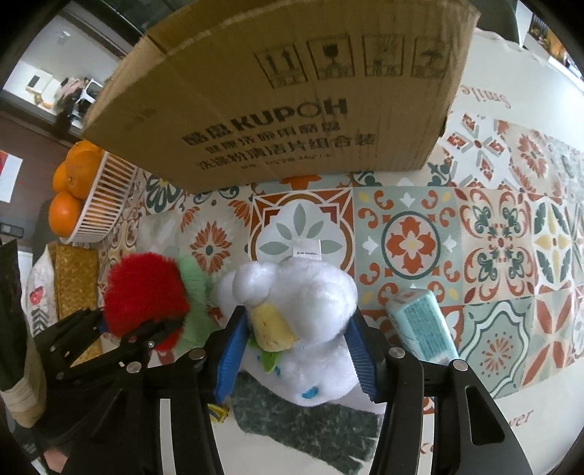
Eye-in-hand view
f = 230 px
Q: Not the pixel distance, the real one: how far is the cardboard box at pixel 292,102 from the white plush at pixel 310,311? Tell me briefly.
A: Straight line: 0.101 metres.
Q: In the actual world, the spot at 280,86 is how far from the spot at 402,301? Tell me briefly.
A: About 0.135 metres, straight-line.
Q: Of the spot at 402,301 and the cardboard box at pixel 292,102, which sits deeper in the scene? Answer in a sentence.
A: The spot at 402,301 is further.
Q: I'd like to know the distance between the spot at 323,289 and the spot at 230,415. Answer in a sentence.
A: My estimate is 0.199 metres.
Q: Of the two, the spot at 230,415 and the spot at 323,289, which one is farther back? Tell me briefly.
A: Farther: the spot at 230,415
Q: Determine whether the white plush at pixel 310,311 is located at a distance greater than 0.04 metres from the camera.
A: yes
